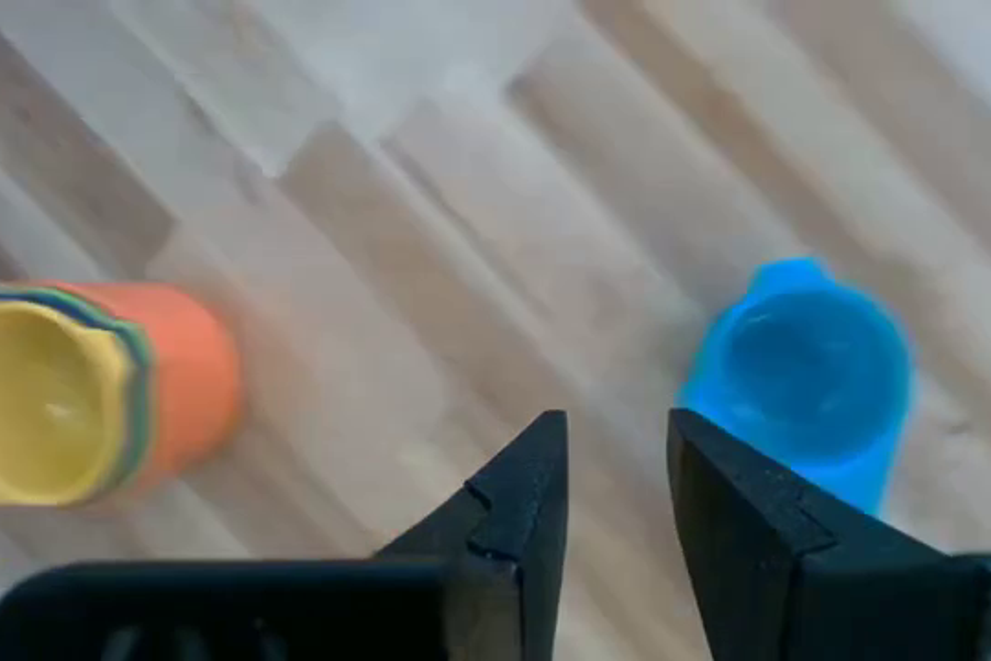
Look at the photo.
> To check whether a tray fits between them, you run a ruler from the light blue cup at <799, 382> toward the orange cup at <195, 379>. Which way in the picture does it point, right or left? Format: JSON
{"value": "left"}
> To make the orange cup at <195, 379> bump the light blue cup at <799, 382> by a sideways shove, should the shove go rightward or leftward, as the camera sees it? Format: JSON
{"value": "rightward"}
